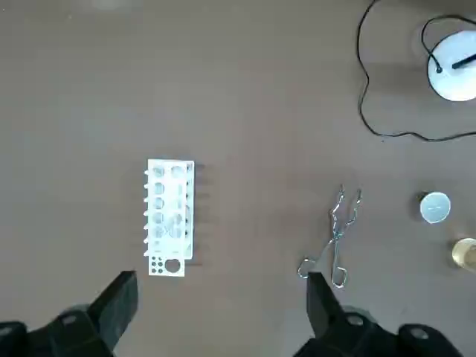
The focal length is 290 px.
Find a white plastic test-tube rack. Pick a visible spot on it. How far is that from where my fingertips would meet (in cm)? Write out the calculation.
Where the fingertips would meet: pixel (224, 276), depth ≈ 15.6 cm
White plastic test-tube rack: pixel (170, 219), depth ≈ 54.5 cm
Forward = object depth - fingertip depth = 54.5 - 15.6 = 38.9 cm
Right of the fingertips ≈ -12.1 cm
Down from the fingertips ≈ 1.8 cm
Total distance = √(forward² + right² + down²) = √(38.9² + (-12.1)² + 1.8²) = 40.8 cm
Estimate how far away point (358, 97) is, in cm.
61.2
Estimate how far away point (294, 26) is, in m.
0.597
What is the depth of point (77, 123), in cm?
62.1
